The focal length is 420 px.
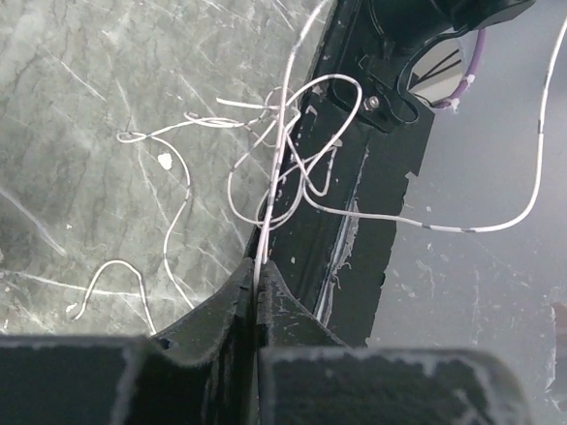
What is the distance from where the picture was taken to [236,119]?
29.2cm

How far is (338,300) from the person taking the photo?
317mm

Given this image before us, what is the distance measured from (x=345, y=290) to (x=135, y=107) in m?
0.197

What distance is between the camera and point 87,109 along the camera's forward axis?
24.4 centimetres

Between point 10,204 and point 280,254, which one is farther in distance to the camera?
point 280,254

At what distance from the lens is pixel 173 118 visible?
270 millimetres

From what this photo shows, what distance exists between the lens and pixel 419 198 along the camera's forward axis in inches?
14.57

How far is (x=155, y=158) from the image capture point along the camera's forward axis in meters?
0.262

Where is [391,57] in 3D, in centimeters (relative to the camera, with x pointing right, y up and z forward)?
(9.0, 12.9, 35.2)

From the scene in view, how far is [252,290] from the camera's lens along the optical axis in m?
0.111

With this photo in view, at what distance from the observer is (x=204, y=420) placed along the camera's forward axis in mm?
55

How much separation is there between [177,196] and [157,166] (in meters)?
0.023

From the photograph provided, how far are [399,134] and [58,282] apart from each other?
28.3cm

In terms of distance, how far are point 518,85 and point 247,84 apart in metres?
0.330

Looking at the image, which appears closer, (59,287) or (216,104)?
(59,287)

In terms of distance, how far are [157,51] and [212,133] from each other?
62mm

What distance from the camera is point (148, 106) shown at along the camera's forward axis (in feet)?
0.862

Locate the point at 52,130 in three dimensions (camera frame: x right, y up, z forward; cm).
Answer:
(-13.1, 4.7, 23.4)

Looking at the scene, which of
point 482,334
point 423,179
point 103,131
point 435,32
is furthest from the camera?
point 482,334

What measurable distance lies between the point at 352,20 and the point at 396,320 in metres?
0.248

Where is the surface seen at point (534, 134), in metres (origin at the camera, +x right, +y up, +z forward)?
(0.281, 0.088, 0.471)

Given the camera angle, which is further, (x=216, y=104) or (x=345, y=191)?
(x=345, y=191)

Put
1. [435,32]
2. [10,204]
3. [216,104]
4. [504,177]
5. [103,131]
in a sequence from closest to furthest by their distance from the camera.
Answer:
[10,204]
[103,131]
[216,104]
[435,32]
[504,177]
